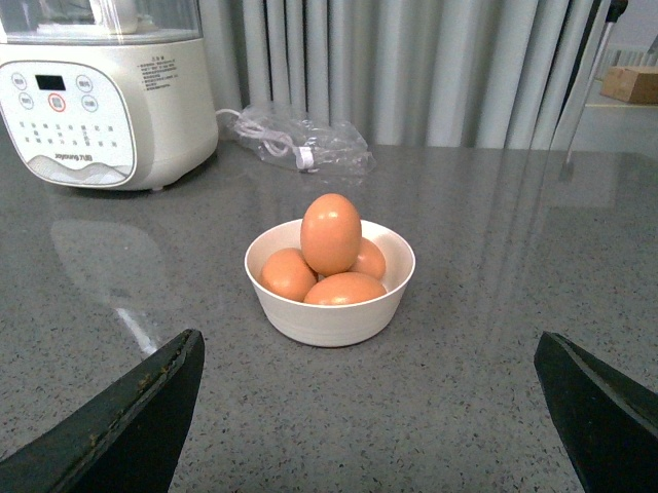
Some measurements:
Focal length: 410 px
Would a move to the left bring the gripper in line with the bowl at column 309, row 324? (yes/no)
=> Yes.
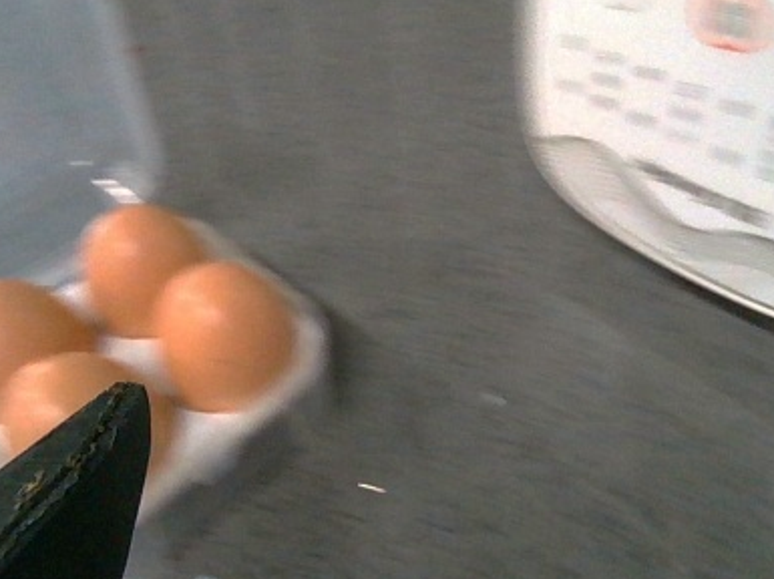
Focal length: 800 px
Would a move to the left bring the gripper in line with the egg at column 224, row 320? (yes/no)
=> Yes.
